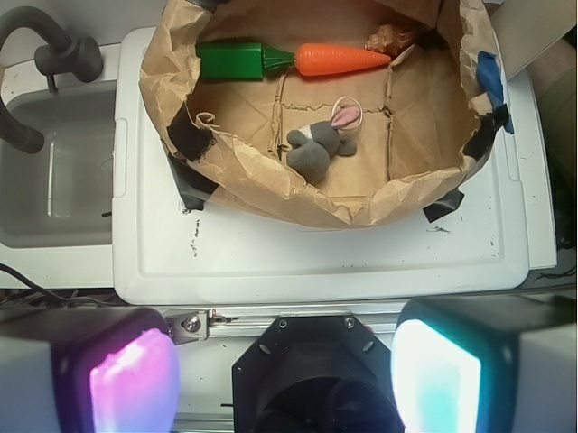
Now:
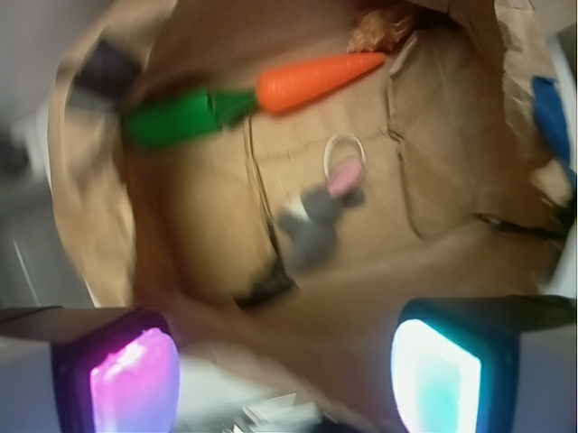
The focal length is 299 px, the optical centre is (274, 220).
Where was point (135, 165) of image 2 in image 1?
hidden
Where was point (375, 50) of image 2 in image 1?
[384, 52]
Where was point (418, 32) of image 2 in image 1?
[417, 45]
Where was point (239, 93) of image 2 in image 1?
[284, 52]
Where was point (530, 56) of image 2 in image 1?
[478, 38]
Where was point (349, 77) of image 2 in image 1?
[363, 65]
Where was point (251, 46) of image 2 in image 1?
[298, 30]
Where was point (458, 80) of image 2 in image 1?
[441, 87]
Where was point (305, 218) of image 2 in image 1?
[310, 139]
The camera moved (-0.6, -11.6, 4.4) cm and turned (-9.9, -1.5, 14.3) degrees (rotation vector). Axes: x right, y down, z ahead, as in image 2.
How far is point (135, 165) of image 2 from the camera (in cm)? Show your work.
Same point in image 1: hidden, so can't triangulate
Depth by eye ≈ 23.1 cm
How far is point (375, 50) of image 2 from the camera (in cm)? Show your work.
Same point in image 1: (384, 52)
Lens distortion: too large to triangulate
Depth by eye ≈ 21.1 cm
